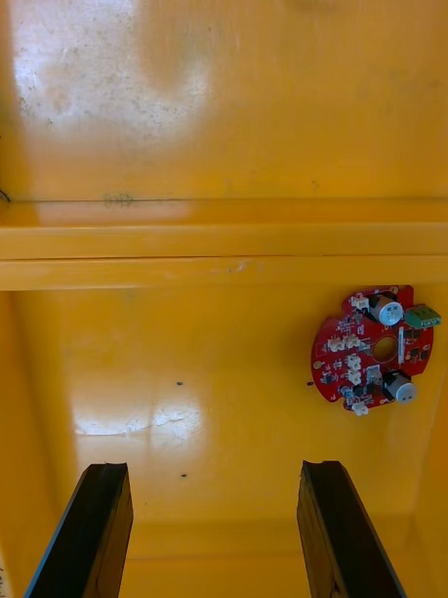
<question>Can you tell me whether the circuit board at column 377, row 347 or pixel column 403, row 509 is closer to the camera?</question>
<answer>the circuit board at column 377, row 347</answer>
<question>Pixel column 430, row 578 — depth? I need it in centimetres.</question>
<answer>31.2 cm</answer>
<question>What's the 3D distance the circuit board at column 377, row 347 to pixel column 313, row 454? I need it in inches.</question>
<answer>4.1 in</answer>
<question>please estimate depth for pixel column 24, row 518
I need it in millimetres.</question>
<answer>271 mm</answer>
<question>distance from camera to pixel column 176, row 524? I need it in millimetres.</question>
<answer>326 mm</answer>
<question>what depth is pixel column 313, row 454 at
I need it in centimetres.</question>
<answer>30.4 cm</answer>
